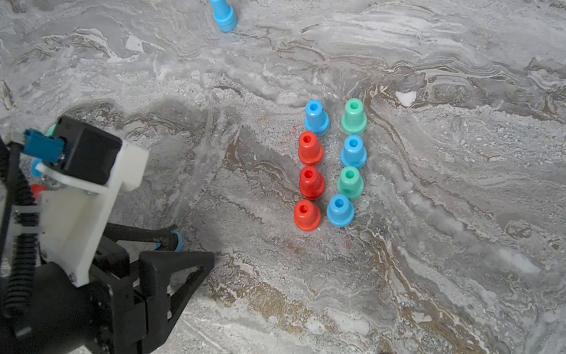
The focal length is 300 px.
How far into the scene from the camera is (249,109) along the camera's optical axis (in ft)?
1.158

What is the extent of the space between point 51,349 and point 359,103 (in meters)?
0.289

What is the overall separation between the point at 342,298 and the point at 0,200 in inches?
16.22

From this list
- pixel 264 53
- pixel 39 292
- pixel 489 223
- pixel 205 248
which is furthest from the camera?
pixel 264 53

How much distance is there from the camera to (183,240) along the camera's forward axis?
0.314 m

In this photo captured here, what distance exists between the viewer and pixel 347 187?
266 mm

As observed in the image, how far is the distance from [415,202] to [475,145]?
8.1 cm

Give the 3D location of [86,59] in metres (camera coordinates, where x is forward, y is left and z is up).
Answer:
(0.440, 0.261, 0.145)

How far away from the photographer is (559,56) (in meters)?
0.291

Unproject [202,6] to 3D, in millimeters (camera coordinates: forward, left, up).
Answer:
(428, 104, 209)

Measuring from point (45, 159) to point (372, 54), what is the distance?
12.25 inches

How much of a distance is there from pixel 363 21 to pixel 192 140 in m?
0.240

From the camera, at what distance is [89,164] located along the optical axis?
206 mm

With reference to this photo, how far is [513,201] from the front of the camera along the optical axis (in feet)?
0.830

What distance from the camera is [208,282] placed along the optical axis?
0.292m

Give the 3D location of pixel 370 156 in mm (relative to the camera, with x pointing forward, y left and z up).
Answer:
(301, -91, 19)

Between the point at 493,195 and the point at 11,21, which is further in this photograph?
the point at 11,21

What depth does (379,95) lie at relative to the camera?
1.058 ft

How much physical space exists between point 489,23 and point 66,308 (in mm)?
453

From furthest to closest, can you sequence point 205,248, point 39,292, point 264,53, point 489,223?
point 264,53, point 205,248, point 489,223, point 39,292

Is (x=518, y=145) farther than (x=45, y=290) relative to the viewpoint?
Yes

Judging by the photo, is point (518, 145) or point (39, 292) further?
point (518, 145)

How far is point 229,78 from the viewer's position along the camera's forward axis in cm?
37.5
